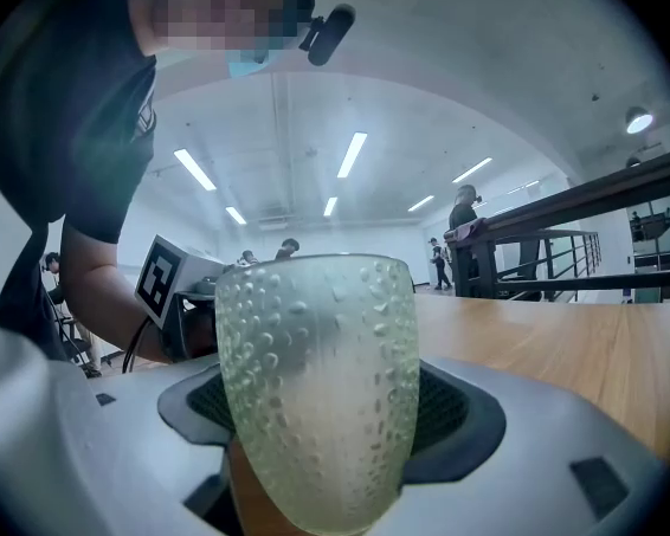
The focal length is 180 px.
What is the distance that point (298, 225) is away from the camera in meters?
5.959

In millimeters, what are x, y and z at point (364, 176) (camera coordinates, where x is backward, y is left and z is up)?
(-4306, -770, 2368)

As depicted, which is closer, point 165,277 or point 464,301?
point 165,277

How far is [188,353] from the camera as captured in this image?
9.5 cm

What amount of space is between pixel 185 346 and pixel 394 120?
155.65 inches

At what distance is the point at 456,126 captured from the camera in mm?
2699

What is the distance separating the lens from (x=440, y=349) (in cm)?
25.2

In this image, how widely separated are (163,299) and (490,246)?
859mm

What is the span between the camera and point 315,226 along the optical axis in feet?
19.741

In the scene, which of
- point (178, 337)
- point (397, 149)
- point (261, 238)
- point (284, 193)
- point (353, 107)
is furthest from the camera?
point (261, 238)

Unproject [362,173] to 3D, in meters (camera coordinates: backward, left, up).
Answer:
(-4.176, -0.722, 2.398)

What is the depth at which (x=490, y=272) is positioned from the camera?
55.7 cm

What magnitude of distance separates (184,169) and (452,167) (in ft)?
21.795

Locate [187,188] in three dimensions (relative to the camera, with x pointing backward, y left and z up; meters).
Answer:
(-3.252, 3.497, 1.908)

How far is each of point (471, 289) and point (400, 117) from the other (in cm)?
345.1

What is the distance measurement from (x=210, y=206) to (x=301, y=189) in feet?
8.919

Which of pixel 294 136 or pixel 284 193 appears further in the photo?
pixel 284 193

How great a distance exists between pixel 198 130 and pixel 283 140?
1475mm

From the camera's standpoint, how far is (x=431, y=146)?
3346 millimetres

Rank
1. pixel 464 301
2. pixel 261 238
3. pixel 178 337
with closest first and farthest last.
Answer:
pixel 178 337
pixel 464 301
pixel 261 238

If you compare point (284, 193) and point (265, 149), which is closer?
point (265, 149)

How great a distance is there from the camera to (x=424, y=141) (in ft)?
10.480

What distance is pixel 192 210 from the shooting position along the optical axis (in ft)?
13.582
